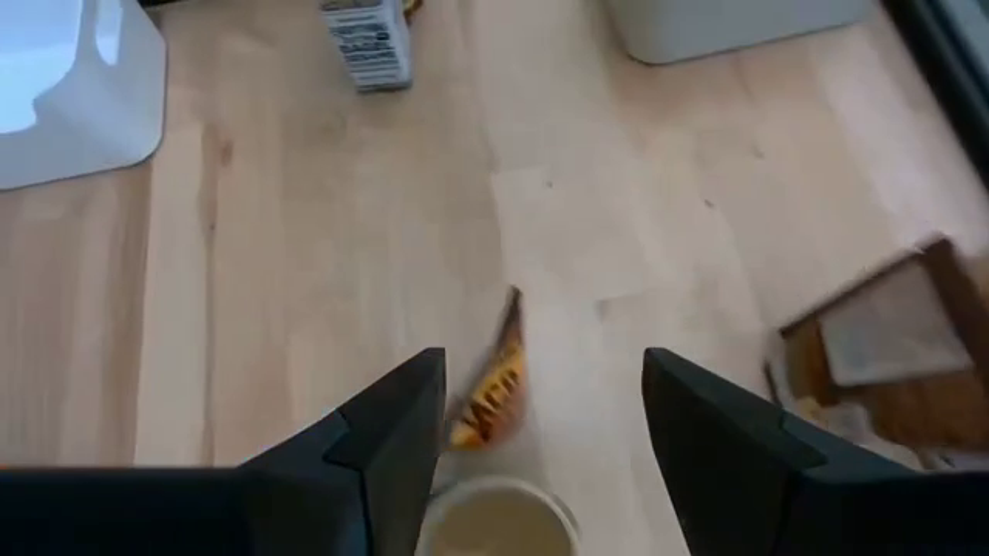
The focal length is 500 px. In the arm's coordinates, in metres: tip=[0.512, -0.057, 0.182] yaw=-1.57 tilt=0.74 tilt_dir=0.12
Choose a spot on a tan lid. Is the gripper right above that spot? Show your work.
Tan lid: at (495, 522)
Spot straight below the gripper: (551, 431)
Offset right in the picture ≈ -0.020 m
Offset up in the picture ≈ -0.038 m
Picture right, in the arm's axes = (cos(yaw), sin(yaw)) = (cos(-1.57), sin(-1.57)) = (0.001, -1.000)
Picture up, in the arm's axes = (-sin(yaw), cos(yaw)) = (1.000, 0.001)
Move = offset right · picture right + offset up · picture up = -0.020 · (0.001, -1.000) + (-0.038) · (1.000, 0.001) = (-0.038, 0.020) m
New position = tip + move = (0.512, -0.057) + (-0.038, 0.020) = (0.474, -0.037) m
Length of the move = √((-0.038)² + 0.020²) = 0.043 m
Lined up (within 0.02 m)? 0.043 ≥ 0.02, so no
